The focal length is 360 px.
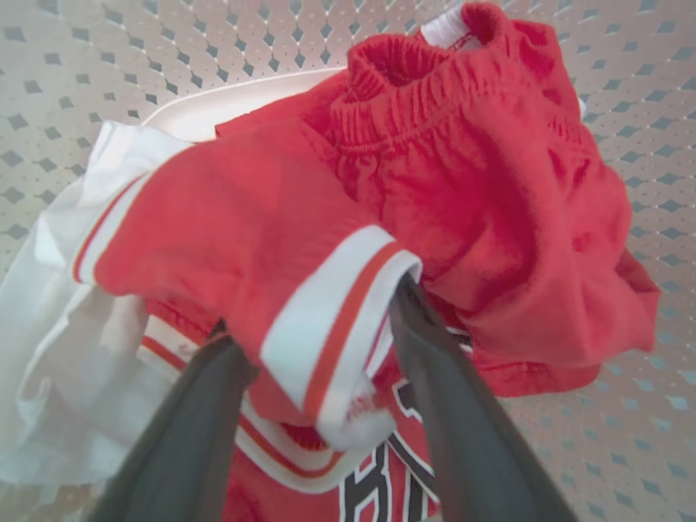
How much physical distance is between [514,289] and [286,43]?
132mm

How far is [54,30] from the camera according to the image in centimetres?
9.7

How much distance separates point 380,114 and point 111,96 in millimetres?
108

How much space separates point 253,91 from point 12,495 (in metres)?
0.175

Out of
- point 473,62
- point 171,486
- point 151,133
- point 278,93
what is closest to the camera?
point 171,486

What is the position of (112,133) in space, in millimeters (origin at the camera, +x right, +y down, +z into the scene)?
(-97, -53, 141)

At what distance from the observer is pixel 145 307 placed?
4.85 inches

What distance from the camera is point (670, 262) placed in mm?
159

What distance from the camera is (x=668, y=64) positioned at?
0.440 ft

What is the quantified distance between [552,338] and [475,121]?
0.055 meters

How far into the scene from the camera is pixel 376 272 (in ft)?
0.260

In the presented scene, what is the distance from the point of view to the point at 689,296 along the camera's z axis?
0.502 ft

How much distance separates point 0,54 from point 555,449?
25.2 centimetres

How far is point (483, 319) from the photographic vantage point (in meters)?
0.089

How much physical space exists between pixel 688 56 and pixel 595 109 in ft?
0.139

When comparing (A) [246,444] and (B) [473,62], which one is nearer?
(B) [473,62]

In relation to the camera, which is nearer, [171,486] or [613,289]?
[171,486]

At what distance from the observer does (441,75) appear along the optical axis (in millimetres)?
88

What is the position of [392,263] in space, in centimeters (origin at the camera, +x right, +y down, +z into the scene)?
(1.0, 0.0, 8.1)

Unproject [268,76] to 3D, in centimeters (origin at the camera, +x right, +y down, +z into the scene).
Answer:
(-3.7, -8.7, 16.1)

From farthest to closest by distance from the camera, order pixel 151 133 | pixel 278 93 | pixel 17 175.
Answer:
pixel 278 93 → pixel 151 133 → pixel 17 175

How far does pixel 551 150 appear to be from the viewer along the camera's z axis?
8.6cm

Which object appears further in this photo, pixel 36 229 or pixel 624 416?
pixel 624 416
